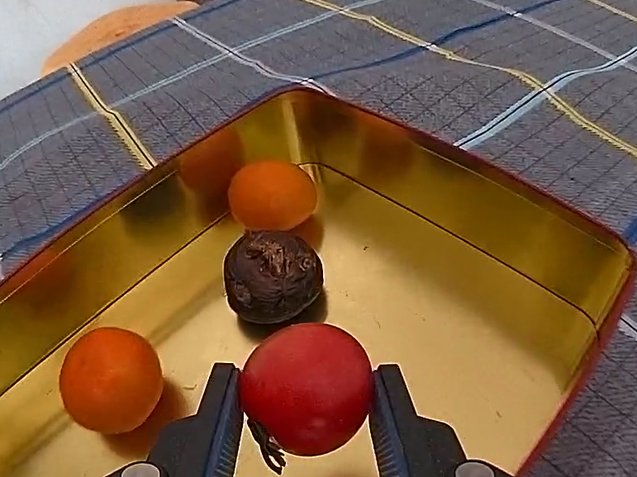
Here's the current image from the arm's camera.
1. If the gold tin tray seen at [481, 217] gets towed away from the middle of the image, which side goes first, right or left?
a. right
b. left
a
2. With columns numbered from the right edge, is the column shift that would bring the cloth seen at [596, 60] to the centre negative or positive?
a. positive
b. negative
a
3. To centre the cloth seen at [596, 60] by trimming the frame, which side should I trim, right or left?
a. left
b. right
a
